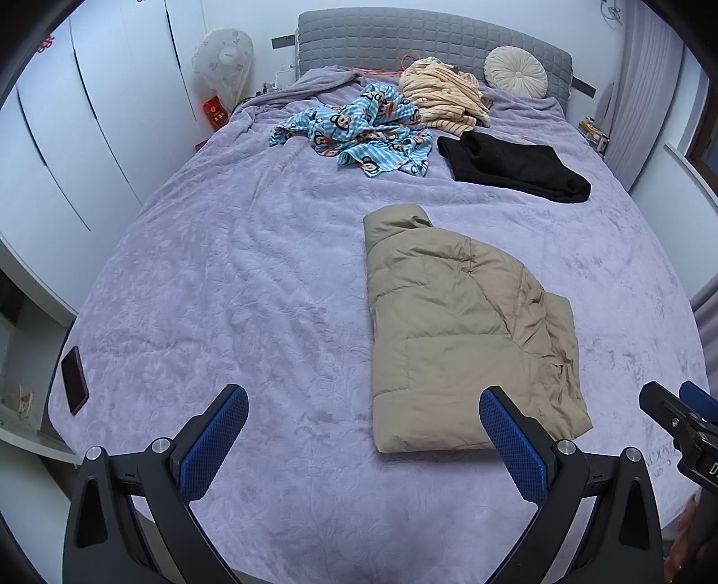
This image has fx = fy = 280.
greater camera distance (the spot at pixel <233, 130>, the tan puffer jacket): spot at pixel <233, 130>
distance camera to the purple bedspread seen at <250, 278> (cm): 49.0
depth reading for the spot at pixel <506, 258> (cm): 36.6
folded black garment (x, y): <516, 165>
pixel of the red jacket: Not visible
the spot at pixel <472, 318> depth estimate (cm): 32.2
